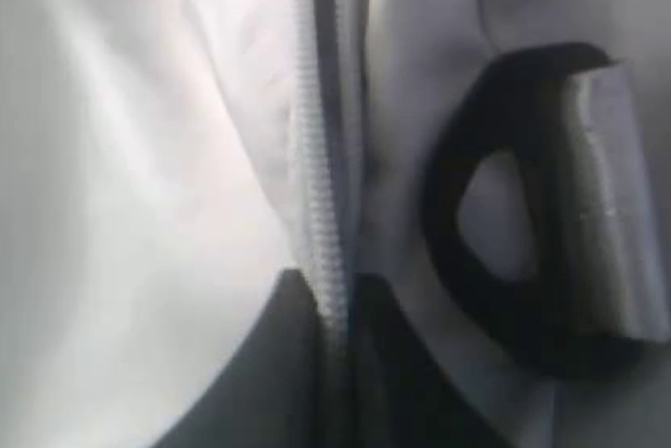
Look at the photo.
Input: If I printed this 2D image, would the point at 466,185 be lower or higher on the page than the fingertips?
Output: higher
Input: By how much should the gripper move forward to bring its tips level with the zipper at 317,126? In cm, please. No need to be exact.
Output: 1
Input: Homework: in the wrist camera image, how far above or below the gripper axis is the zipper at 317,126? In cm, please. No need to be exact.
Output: up: 3
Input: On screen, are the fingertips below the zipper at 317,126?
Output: yes
